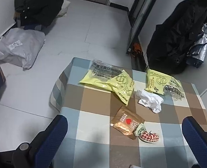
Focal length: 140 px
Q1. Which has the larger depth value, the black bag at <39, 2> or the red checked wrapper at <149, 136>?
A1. The black bag

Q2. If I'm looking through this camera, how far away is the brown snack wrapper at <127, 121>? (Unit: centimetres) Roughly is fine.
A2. Around 29 cm

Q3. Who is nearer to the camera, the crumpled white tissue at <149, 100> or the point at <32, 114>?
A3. The crumpled white tissue at <149, 100>

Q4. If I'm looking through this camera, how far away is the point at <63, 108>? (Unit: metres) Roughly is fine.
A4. Around 0.27 m

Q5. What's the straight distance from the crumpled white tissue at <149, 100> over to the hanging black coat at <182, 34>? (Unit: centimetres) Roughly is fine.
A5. Around 38 cm

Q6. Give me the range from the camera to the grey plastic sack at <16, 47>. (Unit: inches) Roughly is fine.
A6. Around 30 in

